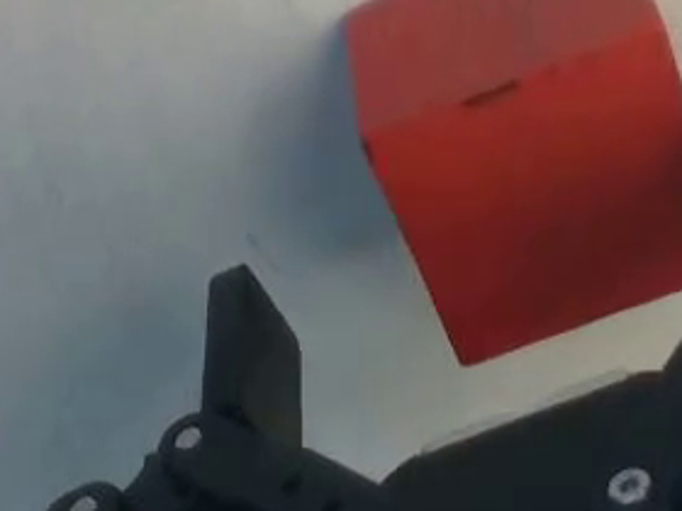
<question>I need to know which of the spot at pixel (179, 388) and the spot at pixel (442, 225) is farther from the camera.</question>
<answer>spot at pixel (179, 388)</answer>
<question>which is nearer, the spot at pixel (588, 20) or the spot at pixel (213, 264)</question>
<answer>spot at pixel (588, 20)</answer>
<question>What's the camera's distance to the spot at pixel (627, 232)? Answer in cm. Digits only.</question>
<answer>24.2</answer>
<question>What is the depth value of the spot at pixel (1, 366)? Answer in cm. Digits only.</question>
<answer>31.6</answer>
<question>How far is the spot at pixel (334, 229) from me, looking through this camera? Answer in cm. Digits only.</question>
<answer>30.1</answer>
